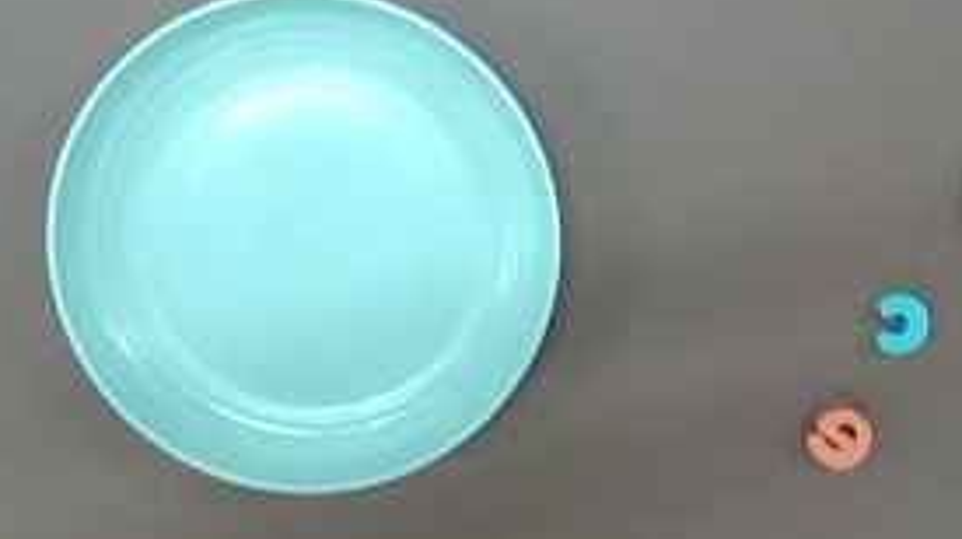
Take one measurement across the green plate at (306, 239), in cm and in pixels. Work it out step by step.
Physical span ≈ 19.7 cm
Edges: (47, 239), (561, 239)
Apparent span = 561 − 47 = 514 px
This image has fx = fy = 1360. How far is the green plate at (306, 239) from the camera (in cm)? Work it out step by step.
Depth = focal length × physical span ÷ apparent span = 1360 × 19.7 ÷ 514 = 52.1 cm
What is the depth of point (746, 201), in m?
0.55
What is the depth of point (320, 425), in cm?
54.6
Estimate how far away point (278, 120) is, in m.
0.53
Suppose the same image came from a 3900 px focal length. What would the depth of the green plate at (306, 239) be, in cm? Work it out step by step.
Depth = focal length × physical span ÷ apparent span = 3900 × 19.7 ÷ 514 = 149.5 cm
